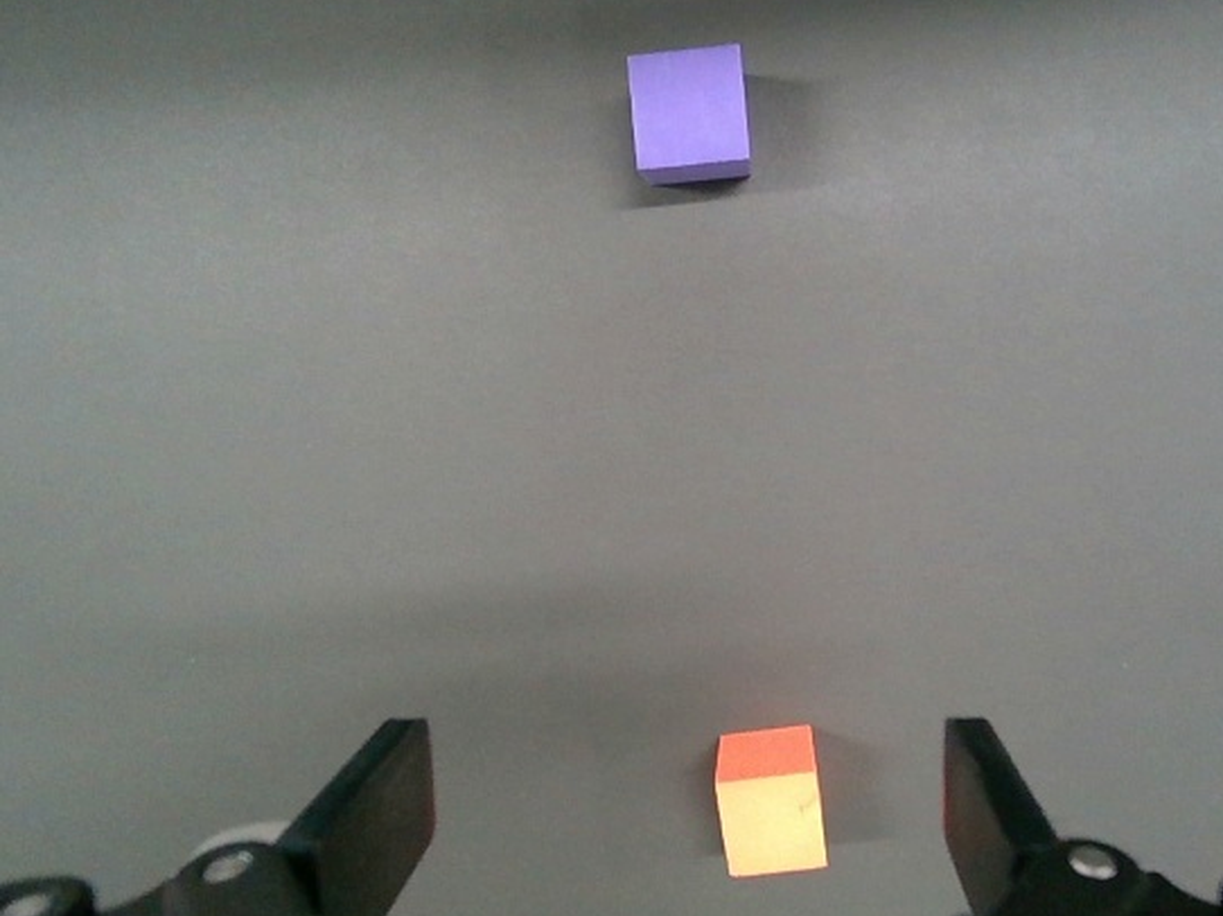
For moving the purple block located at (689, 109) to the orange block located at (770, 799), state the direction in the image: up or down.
Down

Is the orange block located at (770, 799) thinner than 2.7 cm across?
No

